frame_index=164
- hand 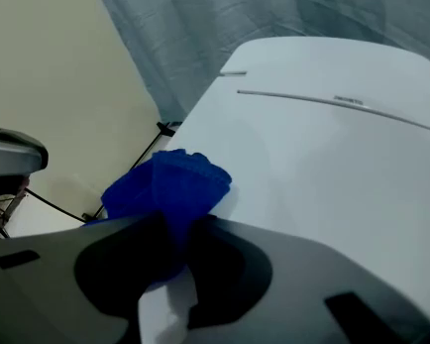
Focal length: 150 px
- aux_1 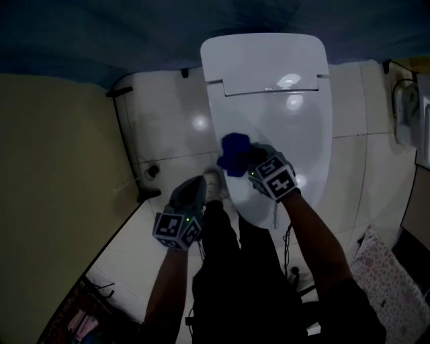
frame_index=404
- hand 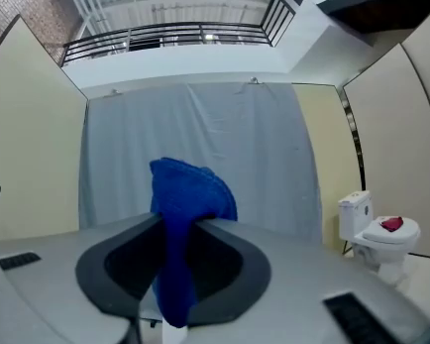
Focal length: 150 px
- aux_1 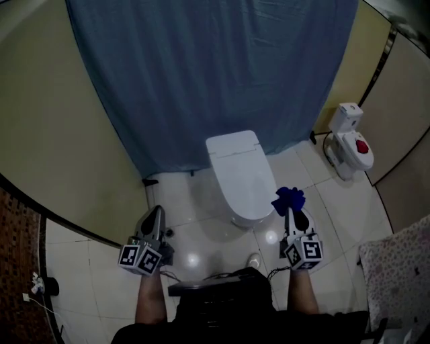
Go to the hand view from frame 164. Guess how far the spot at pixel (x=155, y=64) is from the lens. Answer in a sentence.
Measured from the camera, the spot at pixel (x=155, y=64) is 56.6 centimetres away.
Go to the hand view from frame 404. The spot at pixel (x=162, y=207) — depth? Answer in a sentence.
The range from the camera to the spot at pixel (x=162, y=207) is 10.2 centimetres.
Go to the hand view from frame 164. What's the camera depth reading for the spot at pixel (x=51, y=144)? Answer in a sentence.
As far as I can tell, the spot at pixel (x=51, y=144) is 39.9 centimetres from the camera.
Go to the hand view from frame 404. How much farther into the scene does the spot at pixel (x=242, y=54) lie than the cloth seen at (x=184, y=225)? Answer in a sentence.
The depth gap between the cloth seen at (x=184, y=225) and the farther spot at pixel (x=242, y=54) is 179.8 centimetres.
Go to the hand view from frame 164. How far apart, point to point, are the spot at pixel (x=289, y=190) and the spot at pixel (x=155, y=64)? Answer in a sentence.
Taking depth into account, the spot at pixel (x=289, y=190) and the spot at pixel (x=155, y=64) are 77.6 centimetres apart.
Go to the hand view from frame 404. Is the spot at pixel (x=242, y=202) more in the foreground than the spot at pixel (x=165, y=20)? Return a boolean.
true
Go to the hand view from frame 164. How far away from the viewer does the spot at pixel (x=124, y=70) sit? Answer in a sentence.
Looking through the camera, the spot at pixel (x=124, y=70) is about 54.6 centimetres away.
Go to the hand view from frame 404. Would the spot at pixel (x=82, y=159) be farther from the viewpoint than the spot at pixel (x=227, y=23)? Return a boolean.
false
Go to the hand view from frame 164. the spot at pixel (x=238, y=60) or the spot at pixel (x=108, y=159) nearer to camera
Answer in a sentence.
Comparing the spot at pixel (x=238, y=60) and the spot at pixel (x=108, y=159), the smaller distance from the camera belongs to the spot at pixel (x=238, y=60).
